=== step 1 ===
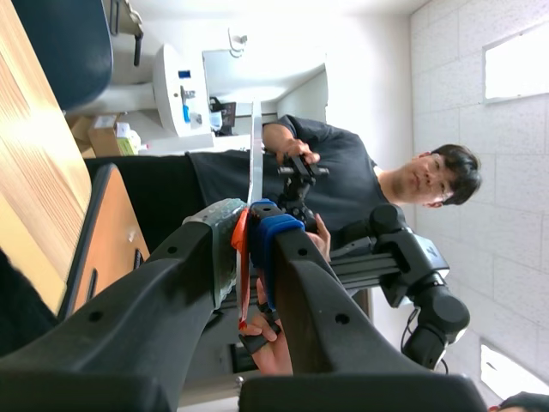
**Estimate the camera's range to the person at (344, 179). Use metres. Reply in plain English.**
About 1.07 m.

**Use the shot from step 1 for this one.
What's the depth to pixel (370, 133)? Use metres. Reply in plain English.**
That's 2.60 m.

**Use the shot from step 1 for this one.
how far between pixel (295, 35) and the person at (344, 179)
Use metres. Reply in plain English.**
It comes to 1.77 m.

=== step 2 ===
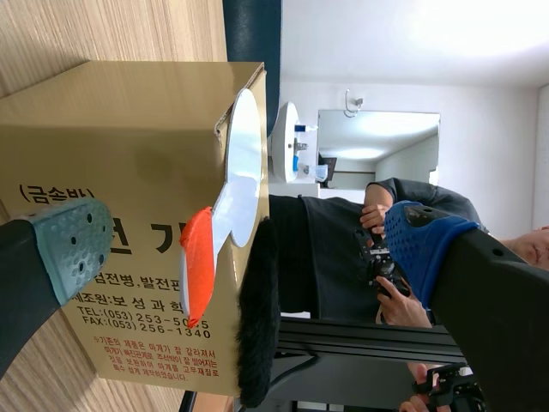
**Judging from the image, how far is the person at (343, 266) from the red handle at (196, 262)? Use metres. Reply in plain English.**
About 0.90 m apart.

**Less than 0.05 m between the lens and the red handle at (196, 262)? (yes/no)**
No.

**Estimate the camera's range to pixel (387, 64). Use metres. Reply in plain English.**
The camera is 2.22 m from pixel (387, 64).

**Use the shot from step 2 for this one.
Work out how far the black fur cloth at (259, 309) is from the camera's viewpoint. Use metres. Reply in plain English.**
I'd estimate 0.16 m.

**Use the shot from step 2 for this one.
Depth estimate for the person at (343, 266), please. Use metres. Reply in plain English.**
Roughly 0.95 m from the viewpoint.

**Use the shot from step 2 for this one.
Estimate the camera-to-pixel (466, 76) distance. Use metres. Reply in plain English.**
About 2.29 m.

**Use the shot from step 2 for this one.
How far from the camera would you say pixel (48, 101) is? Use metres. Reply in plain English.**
0.14 m, roughly.

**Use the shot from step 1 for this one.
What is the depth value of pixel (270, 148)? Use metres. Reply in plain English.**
Pixel (270, 148) sits about 0.95 m away.

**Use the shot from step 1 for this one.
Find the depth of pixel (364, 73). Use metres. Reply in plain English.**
That's 2.52 m.

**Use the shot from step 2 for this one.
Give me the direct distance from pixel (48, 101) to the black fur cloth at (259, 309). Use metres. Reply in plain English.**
Best guess: 0.13 m.

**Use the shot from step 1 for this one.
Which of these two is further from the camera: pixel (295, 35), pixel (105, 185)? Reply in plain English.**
Probably pixel (295, 35).

